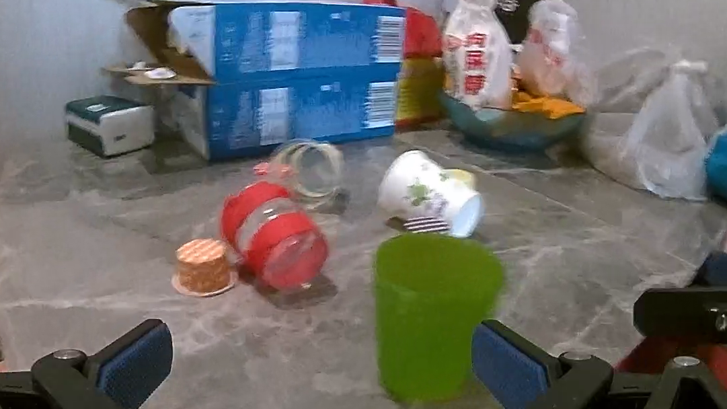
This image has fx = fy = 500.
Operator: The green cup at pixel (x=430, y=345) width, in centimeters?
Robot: 6.1 cm
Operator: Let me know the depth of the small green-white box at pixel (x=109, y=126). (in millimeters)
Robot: 654 mm
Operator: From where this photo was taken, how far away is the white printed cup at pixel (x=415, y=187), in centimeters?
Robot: 46.1 cm
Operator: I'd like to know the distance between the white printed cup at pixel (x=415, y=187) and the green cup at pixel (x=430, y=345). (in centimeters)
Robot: 22.8 cm
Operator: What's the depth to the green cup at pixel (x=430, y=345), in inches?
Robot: 10.0 in
